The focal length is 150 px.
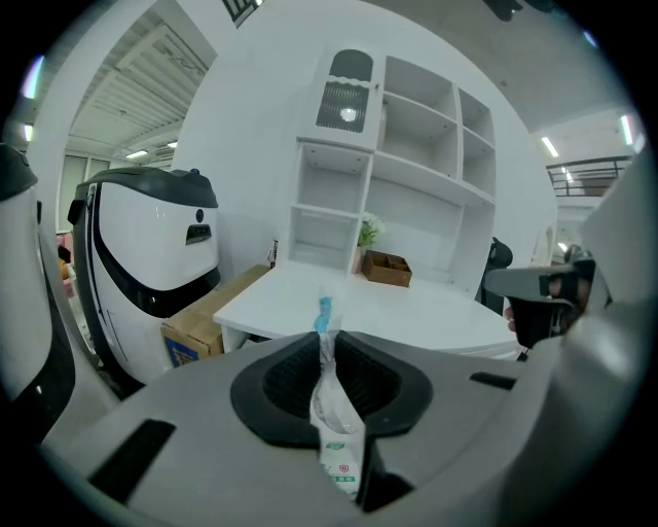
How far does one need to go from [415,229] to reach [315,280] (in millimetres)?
648

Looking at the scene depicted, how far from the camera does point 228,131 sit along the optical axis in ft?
2.16

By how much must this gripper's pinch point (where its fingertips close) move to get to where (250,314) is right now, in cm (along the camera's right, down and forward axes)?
(-15.9, 5.1, 16.4)

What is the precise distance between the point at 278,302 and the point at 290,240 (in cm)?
34.3

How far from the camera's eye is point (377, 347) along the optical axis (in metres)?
0.08

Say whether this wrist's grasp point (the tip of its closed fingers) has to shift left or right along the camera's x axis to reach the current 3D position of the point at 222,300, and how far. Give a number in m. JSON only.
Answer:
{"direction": "left", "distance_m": 0.327}

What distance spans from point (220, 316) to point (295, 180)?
51.1 cm

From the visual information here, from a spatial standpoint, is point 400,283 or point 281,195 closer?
point 400,283

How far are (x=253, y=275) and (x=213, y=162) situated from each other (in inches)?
29.31

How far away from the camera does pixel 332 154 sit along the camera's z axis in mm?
551

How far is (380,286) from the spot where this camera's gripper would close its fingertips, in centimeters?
53.2

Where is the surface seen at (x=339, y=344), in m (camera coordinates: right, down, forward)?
(0.008, 0.056, 0.097)

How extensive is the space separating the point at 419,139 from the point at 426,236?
22.12 inches

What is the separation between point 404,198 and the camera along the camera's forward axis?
0.76 metres

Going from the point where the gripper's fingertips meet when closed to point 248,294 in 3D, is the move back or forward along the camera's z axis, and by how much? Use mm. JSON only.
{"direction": "forward", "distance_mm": 233}

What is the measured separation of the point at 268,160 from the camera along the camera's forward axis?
0.71 m

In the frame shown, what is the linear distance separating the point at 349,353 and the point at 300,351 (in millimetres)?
30

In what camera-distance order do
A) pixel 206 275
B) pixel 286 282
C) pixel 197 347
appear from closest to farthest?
pixel 197 347, pixel 286 282, pixel 206 275

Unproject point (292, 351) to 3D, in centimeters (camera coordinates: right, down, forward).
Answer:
(-2.0, 5.0, 7.8)

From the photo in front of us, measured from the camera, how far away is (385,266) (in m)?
0.71

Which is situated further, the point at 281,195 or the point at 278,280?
the point at 281,195

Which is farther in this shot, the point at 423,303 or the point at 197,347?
the point at 423,303

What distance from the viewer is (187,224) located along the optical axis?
426mm

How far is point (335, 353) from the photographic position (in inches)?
3.98

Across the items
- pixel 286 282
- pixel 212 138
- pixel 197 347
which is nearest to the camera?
pixel 197 347

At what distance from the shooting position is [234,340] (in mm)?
298

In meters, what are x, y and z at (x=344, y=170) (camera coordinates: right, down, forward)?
(0.083, -0.443, 0.692)
